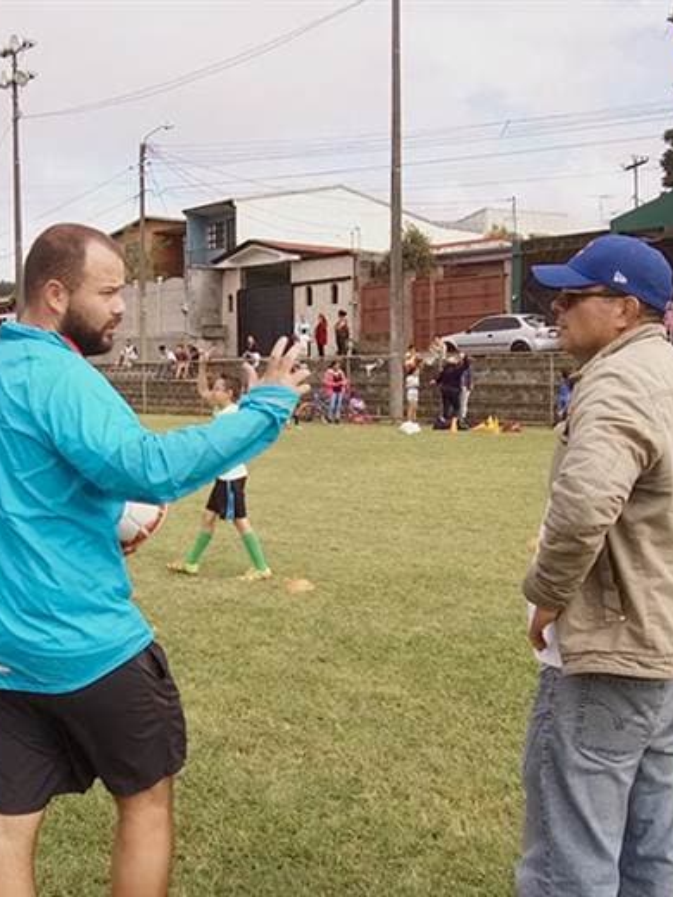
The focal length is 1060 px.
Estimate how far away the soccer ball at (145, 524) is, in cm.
310.9
